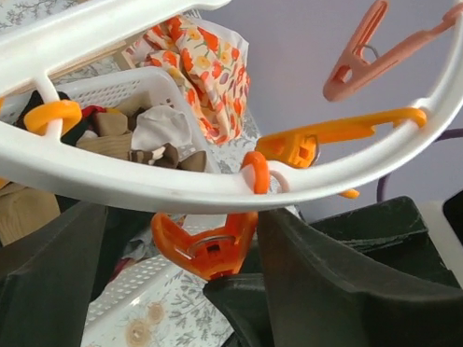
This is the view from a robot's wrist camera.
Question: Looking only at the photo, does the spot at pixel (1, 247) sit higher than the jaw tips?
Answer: No.

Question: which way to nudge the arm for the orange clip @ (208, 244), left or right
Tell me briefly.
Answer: Right, as far as I can tell.

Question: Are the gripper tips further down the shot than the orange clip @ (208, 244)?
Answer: No.

